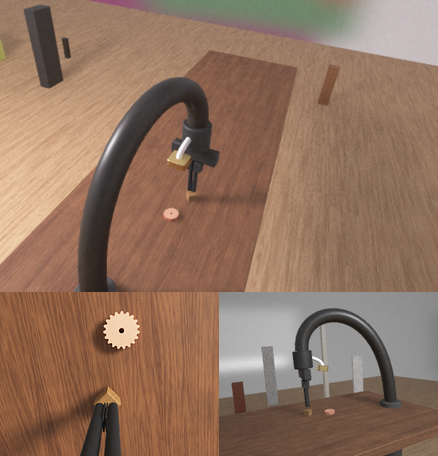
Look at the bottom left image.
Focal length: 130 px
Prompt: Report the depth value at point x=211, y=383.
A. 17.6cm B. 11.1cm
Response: A. 17.6cm

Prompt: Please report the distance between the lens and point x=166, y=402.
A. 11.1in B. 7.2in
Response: B. 7.2in

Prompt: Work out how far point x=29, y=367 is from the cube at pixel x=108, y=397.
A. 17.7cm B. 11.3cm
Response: B. 11.3cm

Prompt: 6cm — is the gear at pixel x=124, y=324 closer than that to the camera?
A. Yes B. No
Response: B. No

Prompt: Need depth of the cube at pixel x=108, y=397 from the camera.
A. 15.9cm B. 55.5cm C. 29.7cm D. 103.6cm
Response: A. 15.9cm

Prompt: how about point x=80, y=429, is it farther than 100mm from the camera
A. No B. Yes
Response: B. Yes

